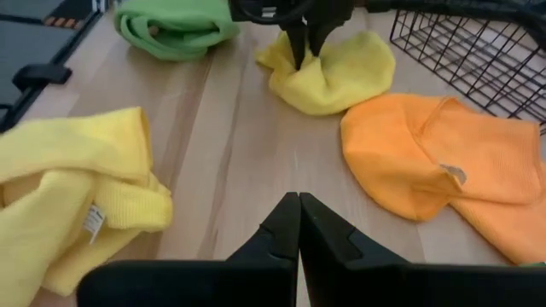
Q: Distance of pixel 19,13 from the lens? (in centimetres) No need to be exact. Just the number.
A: 40
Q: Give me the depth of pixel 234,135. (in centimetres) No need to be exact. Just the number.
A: 30
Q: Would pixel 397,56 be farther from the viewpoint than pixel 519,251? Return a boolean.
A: True
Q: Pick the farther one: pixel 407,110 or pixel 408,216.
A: pixel 407,110
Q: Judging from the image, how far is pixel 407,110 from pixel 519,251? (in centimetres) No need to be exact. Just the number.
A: 17
